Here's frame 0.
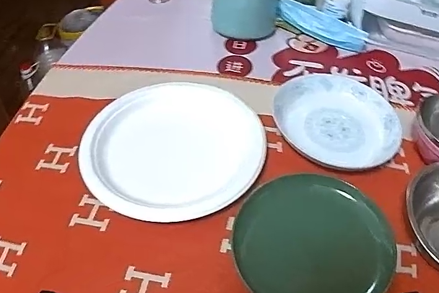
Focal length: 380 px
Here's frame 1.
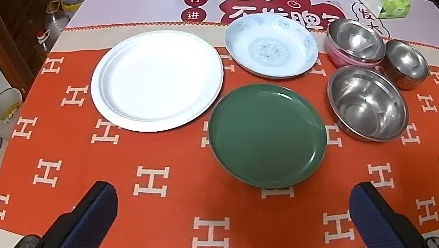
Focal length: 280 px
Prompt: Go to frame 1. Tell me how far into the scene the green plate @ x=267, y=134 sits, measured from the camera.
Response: 411 mm.

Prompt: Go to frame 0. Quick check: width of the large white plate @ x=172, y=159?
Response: 231 mm.

